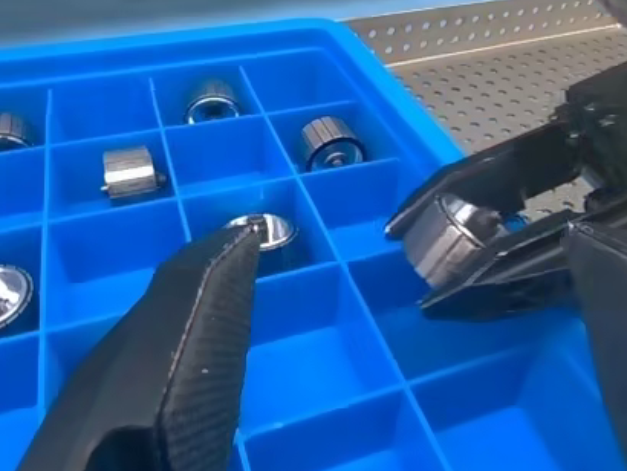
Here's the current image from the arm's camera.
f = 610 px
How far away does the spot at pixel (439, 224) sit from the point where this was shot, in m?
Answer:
0.193 m, roughly.
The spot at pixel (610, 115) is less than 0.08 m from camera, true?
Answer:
No.
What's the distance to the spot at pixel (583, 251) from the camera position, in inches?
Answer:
I'd estimate 3.9 in.
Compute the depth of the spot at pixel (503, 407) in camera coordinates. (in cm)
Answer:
Estimated at 21.6 cm.
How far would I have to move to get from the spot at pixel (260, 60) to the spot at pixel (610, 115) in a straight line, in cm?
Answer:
Somewhere around 20.9 cm.
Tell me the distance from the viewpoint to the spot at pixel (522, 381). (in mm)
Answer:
The spot at pixel (522, 381) sits about 210 mm away.
